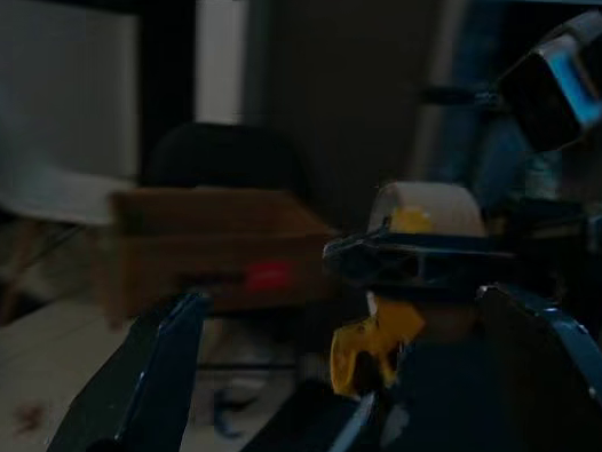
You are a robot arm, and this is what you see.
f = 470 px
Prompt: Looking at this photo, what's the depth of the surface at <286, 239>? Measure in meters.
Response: 0.947 meters

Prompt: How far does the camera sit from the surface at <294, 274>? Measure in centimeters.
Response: 97.0 centimeters

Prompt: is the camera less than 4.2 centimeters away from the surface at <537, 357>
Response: no

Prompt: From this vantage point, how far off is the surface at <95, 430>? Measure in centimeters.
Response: 6.6 centimeters

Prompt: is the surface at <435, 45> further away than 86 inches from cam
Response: no

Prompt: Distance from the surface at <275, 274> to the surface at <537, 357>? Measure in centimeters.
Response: 88.6 centimeters

